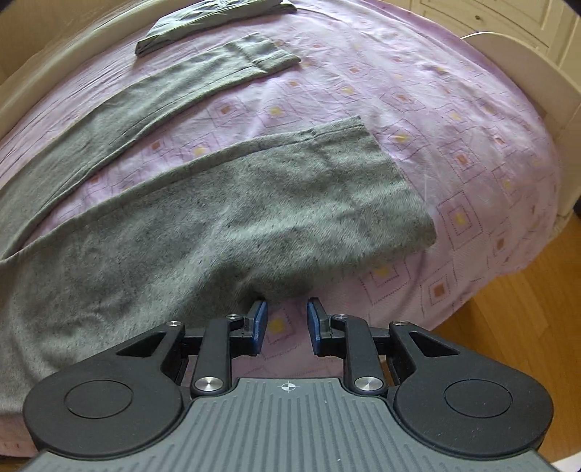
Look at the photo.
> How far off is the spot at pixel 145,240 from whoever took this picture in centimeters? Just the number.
18.8
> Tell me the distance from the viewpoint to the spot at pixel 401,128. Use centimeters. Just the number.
21.1
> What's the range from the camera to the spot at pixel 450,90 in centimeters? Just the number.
24.0
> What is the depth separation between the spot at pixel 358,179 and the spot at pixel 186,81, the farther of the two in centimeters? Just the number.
10.0
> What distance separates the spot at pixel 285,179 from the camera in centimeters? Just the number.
18.8
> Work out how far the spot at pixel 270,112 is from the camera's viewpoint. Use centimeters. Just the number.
23.3
